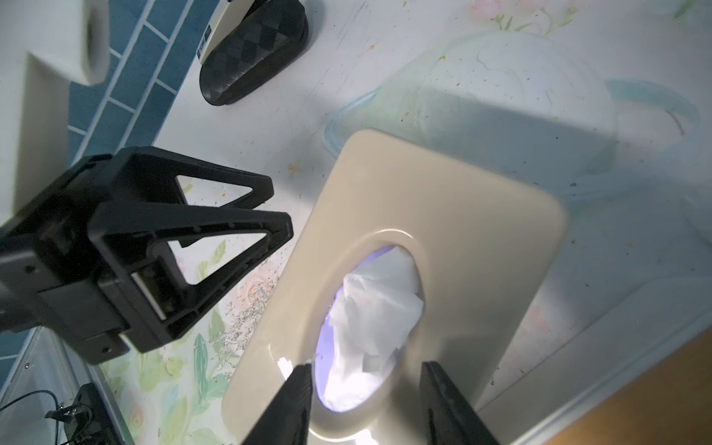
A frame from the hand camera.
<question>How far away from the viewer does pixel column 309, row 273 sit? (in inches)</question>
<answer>It's about 5.5 inches away.</answer>
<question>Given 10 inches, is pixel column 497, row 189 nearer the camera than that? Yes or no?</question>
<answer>Yes</answer>
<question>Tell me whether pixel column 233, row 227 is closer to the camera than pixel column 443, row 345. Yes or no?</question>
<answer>No</answer>
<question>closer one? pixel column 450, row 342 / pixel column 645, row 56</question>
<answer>Pixel column 450, row 342, I think.</answer>
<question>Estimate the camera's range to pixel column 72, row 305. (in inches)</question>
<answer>4.0 inches or so.</answer>
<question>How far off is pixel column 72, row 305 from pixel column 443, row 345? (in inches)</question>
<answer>Close to 6.0 inches.</answer>
